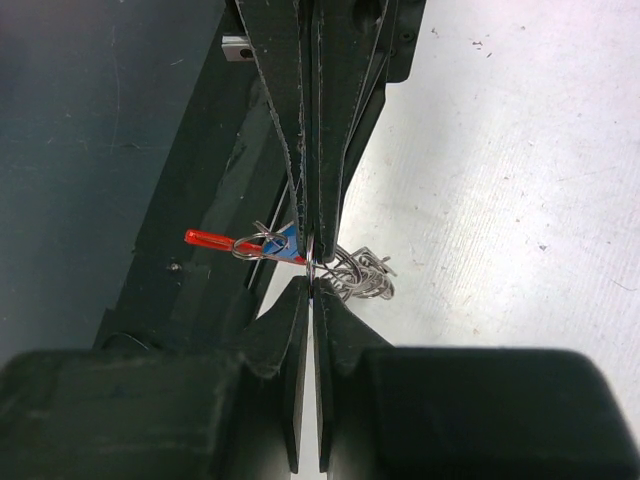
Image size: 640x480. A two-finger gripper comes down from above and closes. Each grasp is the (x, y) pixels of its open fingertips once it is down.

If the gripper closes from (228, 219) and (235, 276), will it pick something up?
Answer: Yes

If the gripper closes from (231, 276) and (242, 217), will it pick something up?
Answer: Yes

